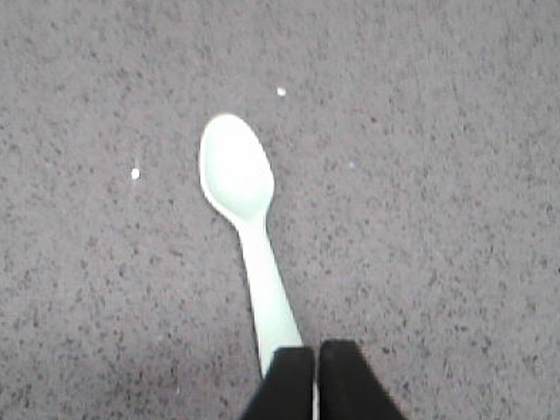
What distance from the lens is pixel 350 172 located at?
33.8 cm

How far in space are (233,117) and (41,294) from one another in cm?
11.4

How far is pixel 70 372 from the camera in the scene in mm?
278

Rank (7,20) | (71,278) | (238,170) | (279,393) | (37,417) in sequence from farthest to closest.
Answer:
(7,20)
(238,170)
(71,278)
(37,417)
(279,393)

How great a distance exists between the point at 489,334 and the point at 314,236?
0.089 metres

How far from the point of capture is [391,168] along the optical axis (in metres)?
0.342

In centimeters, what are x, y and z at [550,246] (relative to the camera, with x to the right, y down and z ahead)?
(13.0, 1.7, 33.4)

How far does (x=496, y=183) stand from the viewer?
1.137ft

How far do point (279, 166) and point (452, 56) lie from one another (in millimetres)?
123

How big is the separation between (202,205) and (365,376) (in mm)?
226

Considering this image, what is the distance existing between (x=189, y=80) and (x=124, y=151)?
51 mm

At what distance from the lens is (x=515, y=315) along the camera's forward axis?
31.4 centimetres

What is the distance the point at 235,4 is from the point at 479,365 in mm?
221

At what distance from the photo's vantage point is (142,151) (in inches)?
12.92

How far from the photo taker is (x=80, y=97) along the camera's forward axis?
33.8 cm

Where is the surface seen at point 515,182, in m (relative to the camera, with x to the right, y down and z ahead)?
(0.118, -0.014, 0.348)

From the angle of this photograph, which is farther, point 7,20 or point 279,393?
point 7,20

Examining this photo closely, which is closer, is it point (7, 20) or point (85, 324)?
point (85, 324)

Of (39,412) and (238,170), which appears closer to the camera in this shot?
(39,412)

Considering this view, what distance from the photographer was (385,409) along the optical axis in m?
0.093

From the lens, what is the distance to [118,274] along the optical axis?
29.9 cm

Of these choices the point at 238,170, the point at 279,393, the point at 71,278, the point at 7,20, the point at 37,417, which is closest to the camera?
the point at 279,393

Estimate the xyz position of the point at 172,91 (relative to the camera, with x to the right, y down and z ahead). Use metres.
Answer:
(-0.052, -0.058, 0.346)
